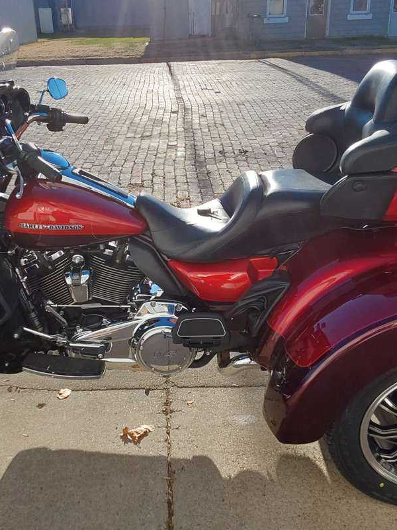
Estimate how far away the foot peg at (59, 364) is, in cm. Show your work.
Endpoints: (22, 362), (104, 372)
Physical size ~ 29.1 cm
Size in pixels = sqrt((104 - 22)**2 + (372 - 362)**2) = 83 px
Focal length ~ 570 px
Distance from the camera = focal length * physical size / size in pixels = 570 * 29.1 / 83 = 199.8 cm
